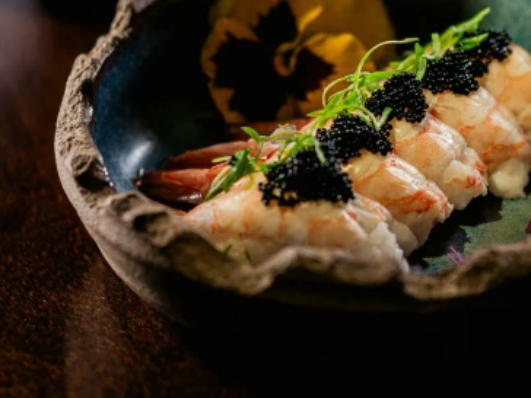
What is the length of the black caviar located at [307, 180] at its widest or tallest, whichever is longer? Round it.
0.02 m
what is distance of the black caviar located at [307, 180] to the camera
Round it.
0.43 m
Q: distance between the yellow pansy flower located at [291, 32] and the plated seafood dish located at [355, 118]? Round it.
0.06 m
